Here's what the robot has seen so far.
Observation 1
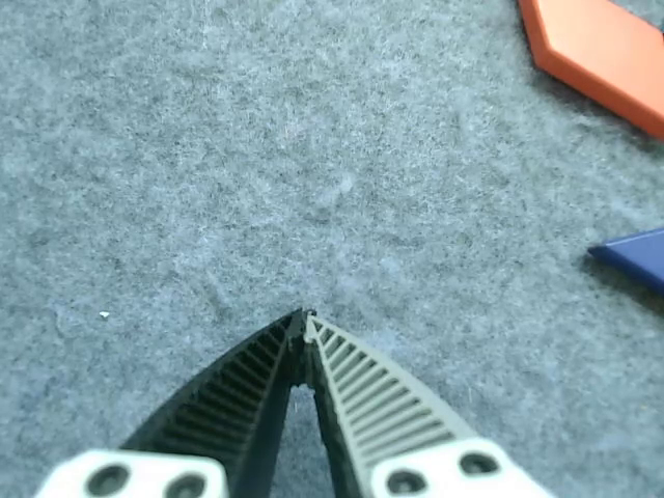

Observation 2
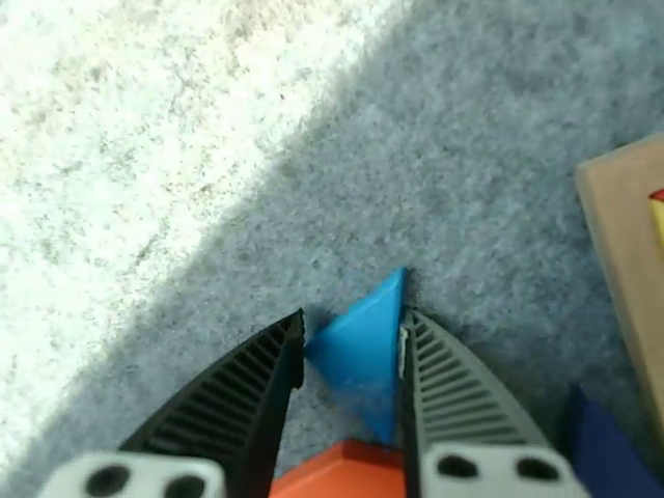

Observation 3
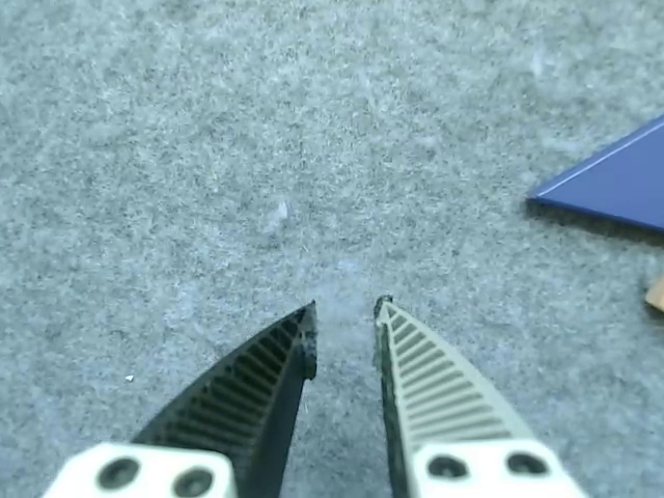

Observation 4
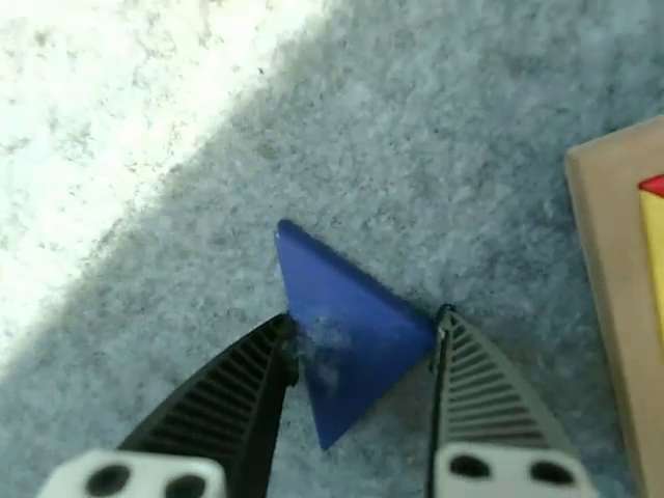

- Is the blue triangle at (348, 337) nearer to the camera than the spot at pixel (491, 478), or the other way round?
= spot at pixel (491, 478)
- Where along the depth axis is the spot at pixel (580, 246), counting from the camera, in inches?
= 4.4
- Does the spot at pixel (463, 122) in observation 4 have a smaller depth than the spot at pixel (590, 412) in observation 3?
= Yes
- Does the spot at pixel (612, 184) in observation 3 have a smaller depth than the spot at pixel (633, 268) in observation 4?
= No
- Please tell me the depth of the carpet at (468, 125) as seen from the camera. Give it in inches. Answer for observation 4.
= 3.9
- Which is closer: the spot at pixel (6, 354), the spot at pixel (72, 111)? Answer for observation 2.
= spot at pixel (72, 111)
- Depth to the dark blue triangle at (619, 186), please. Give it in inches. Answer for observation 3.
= 5.3
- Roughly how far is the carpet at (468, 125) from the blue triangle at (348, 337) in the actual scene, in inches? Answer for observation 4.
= 2.2
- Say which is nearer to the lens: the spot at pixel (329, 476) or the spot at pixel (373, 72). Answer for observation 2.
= spot at pixel (373, 72)
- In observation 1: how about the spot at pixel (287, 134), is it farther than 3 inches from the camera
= Yes
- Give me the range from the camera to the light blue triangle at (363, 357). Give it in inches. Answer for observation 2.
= 5.1
